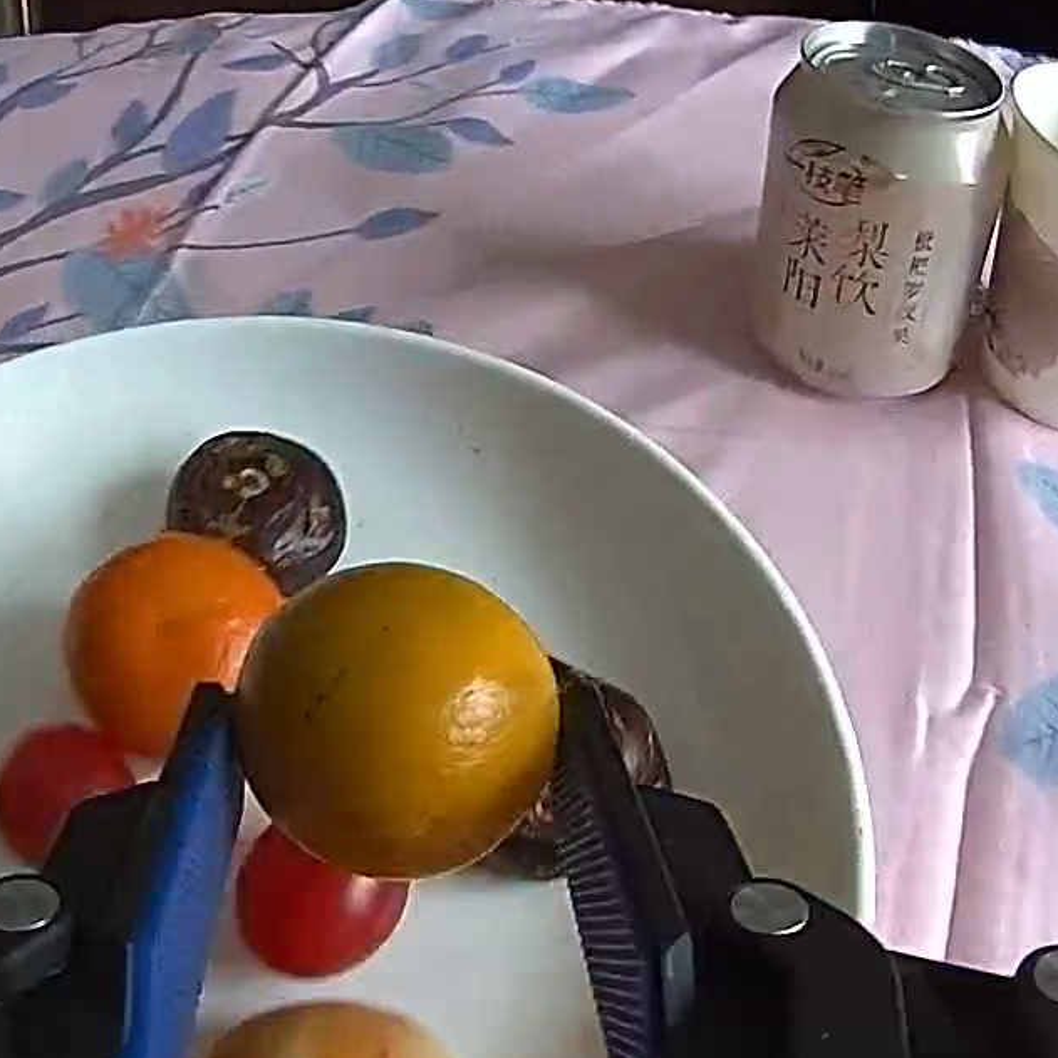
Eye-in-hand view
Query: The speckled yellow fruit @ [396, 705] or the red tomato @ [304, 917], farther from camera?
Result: red tomato
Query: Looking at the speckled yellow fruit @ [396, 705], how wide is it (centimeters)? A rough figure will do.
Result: 4
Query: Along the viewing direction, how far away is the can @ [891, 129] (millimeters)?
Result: 212
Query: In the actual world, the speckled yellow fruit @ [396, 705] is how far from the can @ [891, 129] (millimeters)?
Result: 187
